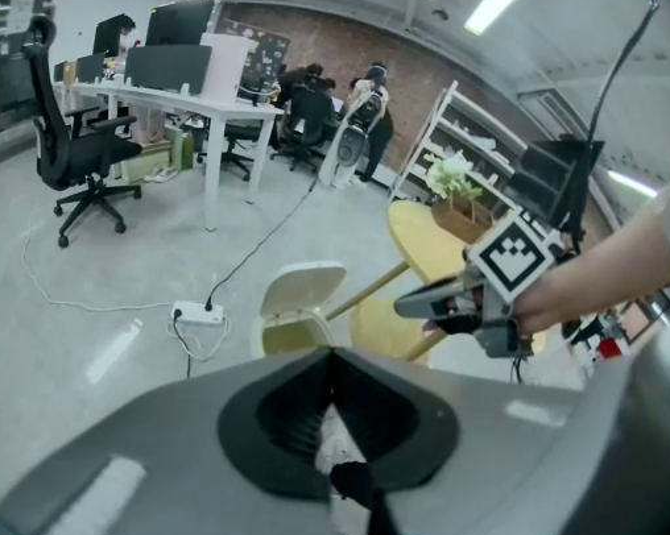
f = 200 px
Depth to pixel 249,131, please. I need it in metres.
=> About 1.49 metres.
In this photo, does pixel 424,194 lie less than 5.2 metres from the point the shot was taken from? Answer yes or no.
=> Yes.
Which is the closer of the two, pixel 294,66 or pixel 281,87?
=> Pixel 281,87.
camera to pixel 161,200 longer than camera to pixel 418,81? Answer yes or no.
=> No.
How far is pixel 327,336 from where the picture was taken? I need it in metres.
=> About 0.56 metres.
